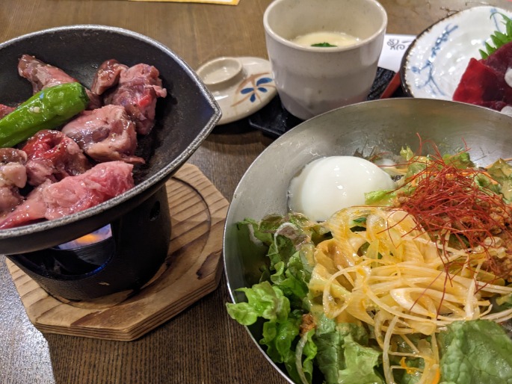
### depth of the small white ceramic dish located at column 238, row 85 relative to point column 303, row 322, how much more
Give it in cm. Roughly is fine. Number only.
15

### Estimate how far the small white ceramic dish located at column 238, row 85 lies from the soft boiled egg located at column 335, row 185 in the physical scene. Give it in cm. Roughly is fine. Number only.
14

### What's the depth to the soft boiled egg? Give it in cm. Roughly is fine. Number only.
32

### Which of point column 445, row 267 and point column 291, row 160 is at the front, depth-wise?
point column 445, row 267

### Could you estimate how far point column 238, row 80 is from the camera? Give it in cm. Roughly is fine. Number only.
42

